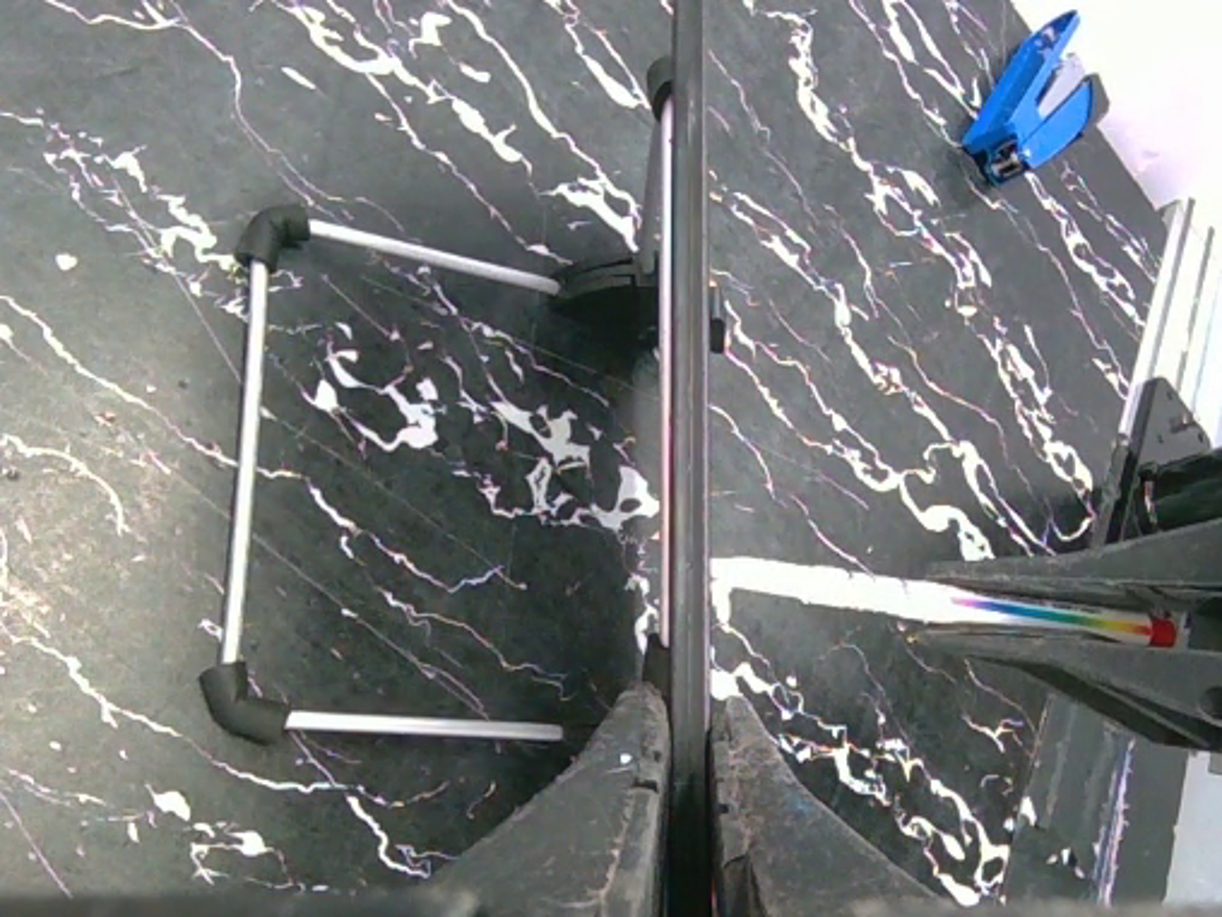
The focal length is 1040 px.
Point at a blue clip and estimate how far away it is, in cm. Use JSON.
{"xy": [1037, 114], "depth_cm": 58.6}
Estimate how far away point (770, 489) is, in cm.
42.2
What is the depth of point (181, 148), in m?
0.299
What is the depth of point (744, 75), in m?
0.470
